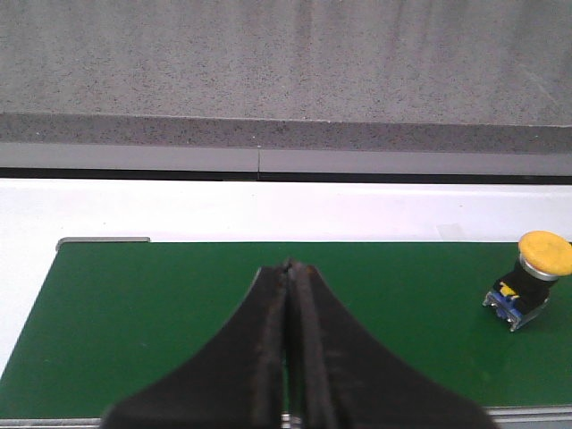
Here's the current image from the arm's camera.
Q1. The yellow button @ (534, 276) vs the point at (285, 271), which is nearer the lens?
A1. The point at (285, 271) is closer to the camera.

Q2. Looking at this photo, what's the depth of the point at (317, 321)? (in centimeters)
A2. The camera is 8.6 cm from the point at (317, 321).

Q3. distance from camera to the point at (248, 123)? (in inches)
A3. Its depth is about 19.6 in.

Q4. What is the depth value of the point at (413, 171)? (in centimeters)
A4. Roughly 56.8 cm.

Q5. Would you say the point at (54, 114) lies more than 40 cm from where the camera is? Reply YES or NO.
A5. YES.

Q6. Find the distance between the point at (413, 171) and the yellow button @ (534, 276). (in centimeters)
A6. Best guess: 27.0 cm.

